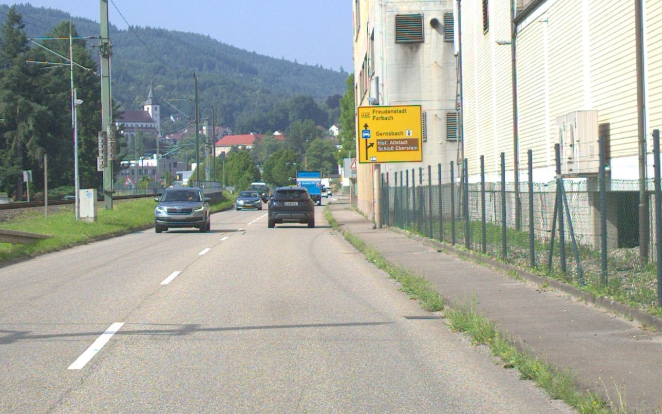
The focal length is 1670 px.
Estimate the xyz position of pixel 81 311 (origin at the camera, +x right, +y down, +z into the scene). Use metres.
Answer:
(-3.09, 1.28, 20.54)

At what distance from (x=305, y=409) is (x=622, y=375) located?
2.69m

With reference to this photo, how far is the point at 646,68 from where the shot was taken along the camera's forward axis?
23.8 meters

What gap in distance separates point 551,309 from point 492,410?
786 cm

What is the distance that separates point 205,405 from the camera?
11923 mm

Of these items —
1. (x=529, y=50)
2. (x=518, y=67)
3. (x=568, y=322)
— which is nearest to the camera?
(x=568, y=322)

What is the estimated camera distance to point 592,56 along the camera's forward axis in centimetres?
2864

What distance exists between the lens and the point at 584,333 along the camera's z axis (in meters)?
16.6

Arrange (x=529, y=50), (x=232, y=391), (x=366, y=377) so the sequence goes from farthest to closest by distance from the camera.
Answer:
(x=529, y=50)
(x=366, y=377)
(x=232, y=391)

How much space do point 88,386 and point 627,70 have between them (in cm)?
1434

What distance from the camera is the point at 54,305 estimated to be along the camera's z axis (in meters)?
21.4

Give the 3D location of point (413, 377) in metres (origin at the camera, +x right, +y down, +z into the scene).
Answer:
(0.67, 1.38, 13.60)

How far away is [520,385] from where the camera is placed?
13.1 metres

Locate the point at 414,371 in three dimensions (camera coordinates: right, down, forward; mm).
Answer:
(702, 1387, 14153)

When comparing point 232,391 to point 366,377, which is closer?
point 232,391

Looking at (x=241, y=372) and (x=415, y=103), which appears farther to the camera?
(x=415, y=103)

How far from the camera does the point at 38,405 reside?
11838mm

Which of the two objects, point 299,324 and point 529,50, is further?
point 529,50

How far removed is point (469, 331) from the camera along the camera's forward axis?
58.0 ft

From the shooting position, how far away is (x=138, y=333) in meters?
17.2

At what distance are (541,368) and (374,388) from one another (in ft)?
4.35

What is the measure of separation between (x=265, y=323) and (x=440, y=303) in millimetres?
3773

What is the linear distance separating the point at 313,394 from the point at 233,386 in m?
0.84
